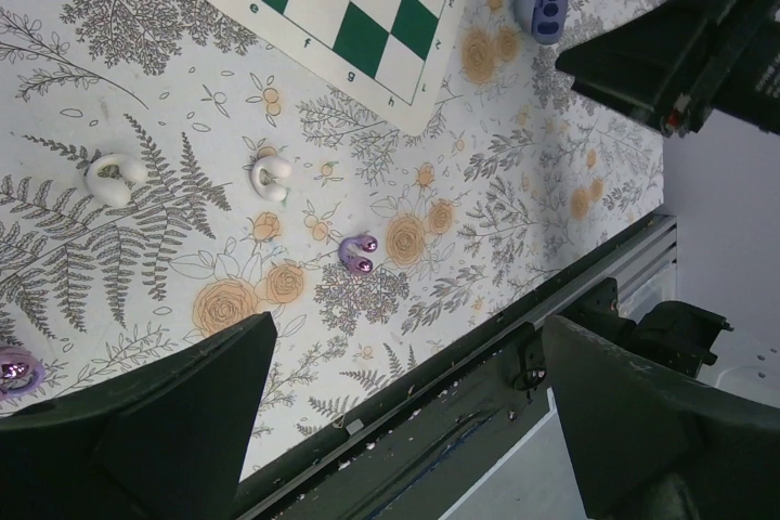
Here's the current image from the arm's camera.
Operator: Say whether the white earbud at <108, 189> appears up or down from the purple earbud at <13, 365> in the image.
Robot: up
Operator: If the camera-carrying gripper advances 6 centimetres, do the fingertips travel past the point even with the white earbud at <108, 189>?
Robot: no
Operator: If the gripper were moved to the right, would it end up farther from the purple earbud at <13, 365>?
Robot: yes
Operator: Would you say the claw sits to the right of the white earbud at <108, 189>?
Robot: yes
